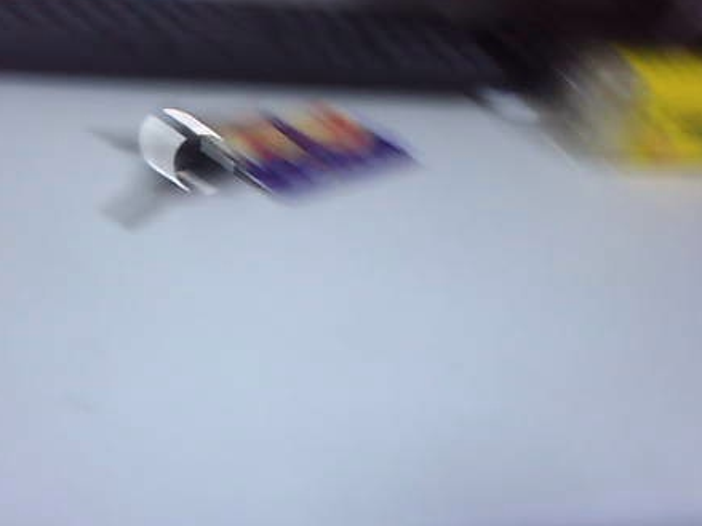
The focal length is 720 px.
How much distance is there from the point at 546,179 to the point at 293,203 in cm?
15.8

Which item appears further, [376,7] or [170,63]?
[376,7]

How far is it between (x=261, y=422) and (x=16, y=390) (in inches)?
3.11

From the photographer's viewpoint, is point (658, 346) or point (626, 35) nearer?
point (658, 346)

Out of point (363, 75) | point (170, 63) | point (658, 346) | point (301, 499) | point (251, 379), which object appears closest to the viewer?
point (301, 499)

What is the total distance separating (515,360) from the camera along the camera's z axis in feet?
0.932

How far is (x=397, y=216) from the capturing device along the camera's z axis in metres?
0.361

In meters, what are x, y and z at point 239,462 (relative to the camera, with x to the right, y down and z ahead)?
(-0.034, 0.061, 0.220)

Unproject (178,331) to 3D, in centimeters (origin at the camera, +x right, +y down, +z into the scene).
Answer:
(-6.4, 2.5, 26.3)

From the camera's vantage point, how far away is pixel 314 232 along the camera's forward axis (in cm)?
33.5

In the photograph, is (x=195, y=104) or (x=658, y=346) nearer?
(x=658, y=346)

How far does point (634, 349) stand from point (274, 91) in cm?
26.6

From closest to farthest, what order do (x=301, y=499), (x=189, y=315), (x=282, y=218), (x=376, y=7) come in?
(x=301, y=499) → (x=189, y=315) → (x=282, y=218) → (x=376, y=7)

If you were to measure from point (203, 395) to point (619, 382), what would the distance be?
158mm

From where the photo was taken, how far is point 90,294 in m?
0.272

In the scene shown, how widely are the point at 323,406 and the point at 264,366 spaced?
0.027 metres

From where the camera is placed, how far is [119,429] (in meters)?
0.222

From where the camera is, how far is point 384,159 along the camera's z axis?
15.84 inches

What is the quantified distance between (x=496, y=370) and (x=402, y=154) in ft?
0.559

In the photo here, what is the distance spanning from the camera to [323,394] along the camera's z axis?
25.1 cm

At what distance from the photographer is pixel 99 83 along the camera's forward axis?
42.6cm

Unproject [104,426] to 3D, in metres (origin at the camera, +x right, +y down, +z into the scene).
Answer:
(-0.077, 0.051, 0.222)

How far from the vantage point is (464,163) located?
1.391ft
